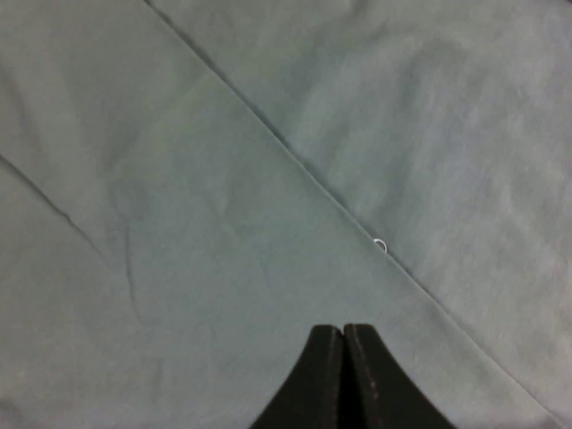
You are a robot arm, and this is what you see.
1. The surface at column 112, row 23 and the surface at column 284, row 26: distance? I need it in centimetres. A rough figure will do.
8 cm
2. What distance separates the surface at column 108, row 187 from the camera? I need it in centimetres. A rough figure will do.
27 cm
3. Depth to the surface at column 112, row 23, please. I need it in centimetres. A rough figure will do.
28 cm
